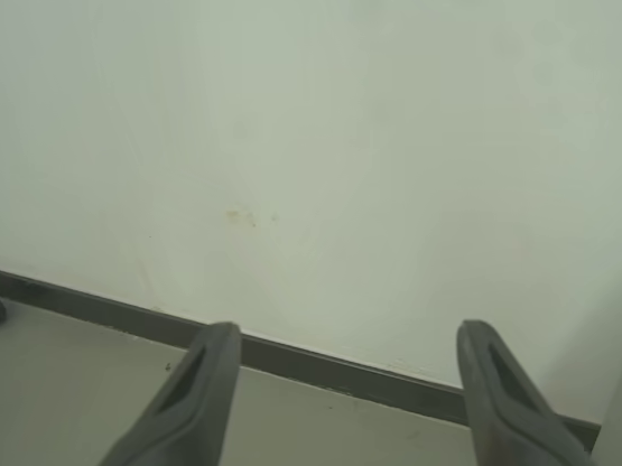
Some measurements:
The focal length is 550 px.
Would you say the wall at pixel (369, 81) sits under 9.3 in away from the camera? Answer: nope
What's the camera's distance to the point at (426, 341)? Give it in inches. No need to be exact. Reply in plain English. Answer: The point at (426, 341) lies at roughly 20 in from the camera.
How far is it from the point at (463, 142) over to the wall at pixel (369, 81)? Give it in inches. No need to be exact. Reply in plain English. Answer: The estimated distance from the wall at pixel (369, 81) to the point at (463, 142) is 3 in.
What is the depth value of the point at (268, 450)? Give it in inches. No need to be exact. Reply in plain English. Answer: The point at (268, 450) appears at a camera distance of 21 in.
How far away does the point at (541, 81) sit from the point where this was shot? Give it in inches. No need to be exact. Reply in plain English. Answer: From where the picture was taken, the point at (541, 81) is about 14 in away.
What depth would a depth sensor at the camera report for the point at (531, 184)? Give it in inches. No need to be exact. Reply in plain English. Answer: The distance from the camera to the point at (531, 184) is 15 in.
is the point at (463, 142) behind the point at (253, 260) depth-wise Answer: nope
